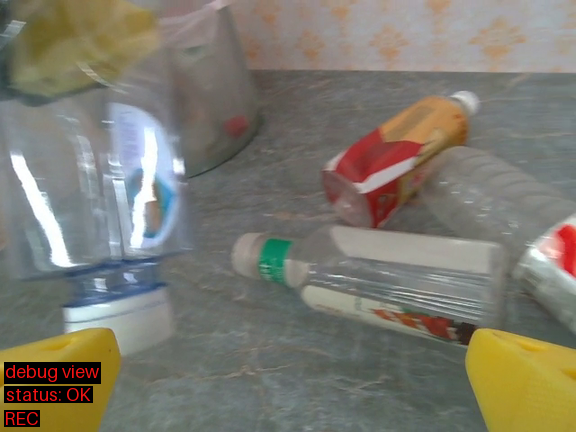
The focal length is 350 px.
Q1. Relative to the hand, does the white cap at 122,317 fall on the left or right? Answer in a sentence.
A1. In this image, the white cap at 122,317 sits on the gripper's left.

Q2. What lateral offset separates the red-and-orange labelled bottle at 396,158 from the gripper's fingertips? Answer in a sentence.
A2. Measured left/right from the fingertips, the red-and-orange labelled bottle at 396,158 sits 89 mm to the right.

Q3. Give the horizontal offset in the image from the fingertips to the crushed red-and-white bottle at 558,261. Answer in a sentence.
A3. With respect to the gripper tips, the lateral displacement of the crushed red-and-white bottle at 558,261 is 158 mm to the right.

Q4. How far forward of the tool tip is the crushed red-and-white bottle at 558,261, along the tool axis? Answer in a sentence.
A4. Counting only the direction the gripper points, the crushed red-and-white bottle at 558,261 is ahead of the jaw tips by 105 mm.

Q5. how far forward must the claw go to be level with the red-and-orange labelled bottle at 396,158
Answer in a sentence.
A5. The remaining forward travel before the fingers are even with the red-and-orange labelled bottle at 396,158 is 222 mm.

